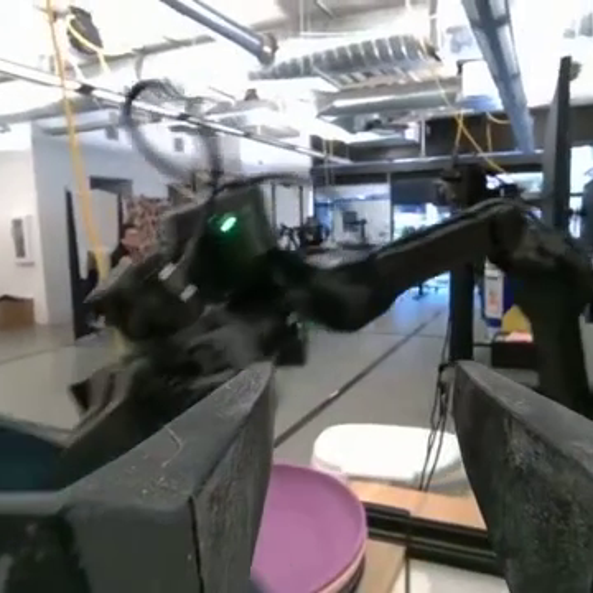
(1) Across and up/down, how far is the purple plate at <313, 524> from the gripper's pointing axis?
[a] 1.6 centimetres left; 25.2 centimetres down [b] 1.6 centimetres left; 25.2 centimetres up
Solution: a
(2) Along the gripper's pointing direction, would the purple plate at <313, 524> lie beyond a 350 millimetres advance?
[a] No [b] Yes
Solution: a
